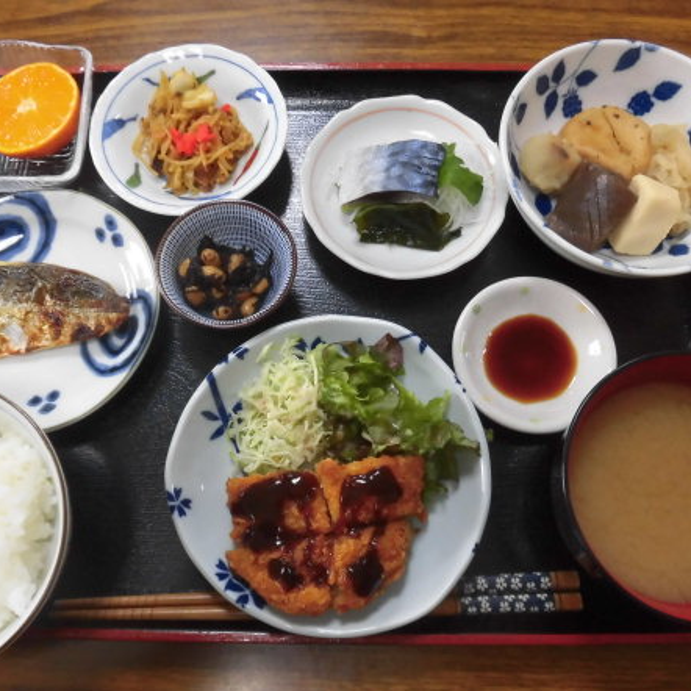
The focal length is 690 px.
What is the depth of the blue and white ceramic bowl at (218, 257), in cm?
34.0
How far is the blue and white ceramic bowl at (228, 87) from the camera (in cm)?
36.7
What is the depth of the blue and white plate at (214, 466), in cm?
31.9
